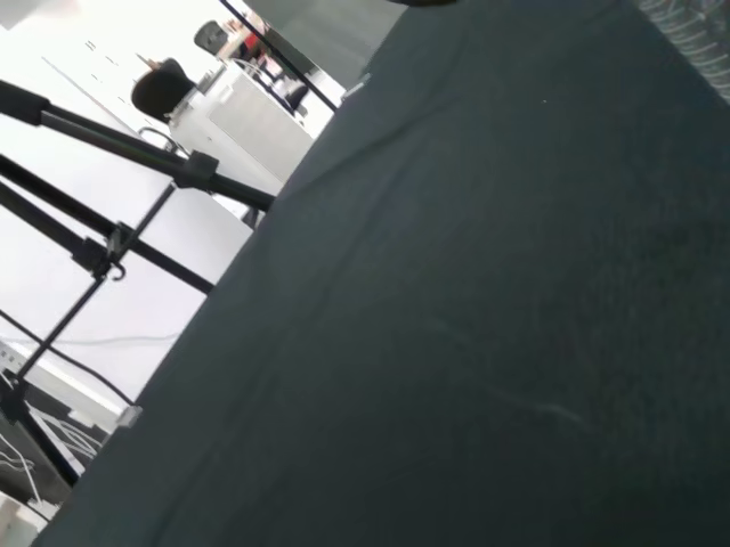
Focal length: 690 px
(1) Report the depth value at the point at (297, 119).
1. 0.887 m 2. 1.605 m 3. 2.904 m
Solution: 3.
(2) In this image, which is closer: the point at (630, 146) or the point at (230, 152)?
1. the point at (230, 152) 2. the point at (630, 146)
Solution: 2.
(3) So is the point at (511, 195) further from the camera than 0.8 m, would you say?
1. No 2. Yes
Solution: 1.
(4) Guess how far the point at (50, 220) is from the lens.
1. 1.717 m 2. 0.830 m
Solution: 2.
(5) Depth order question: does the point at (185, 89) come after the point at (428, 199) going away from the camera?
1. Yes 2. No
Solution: 1.
